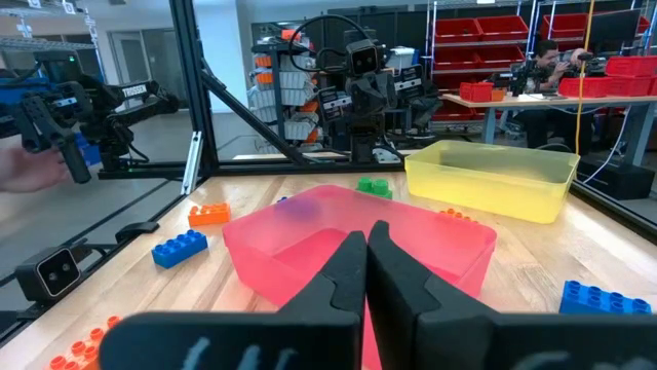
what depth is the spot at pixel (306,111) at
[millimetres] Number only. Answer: 3350
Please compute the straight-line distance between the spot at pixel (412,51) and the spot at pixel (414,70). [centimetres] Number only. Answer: 372
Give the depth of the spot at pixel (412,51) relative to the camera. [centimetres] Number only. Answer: 392
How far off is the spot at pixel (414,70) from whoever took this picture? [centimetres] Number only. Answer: 57
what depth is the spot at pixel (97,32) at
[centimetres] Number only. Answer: 393
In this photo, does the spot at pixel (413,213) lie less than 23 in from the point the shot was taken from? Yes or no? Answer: yes
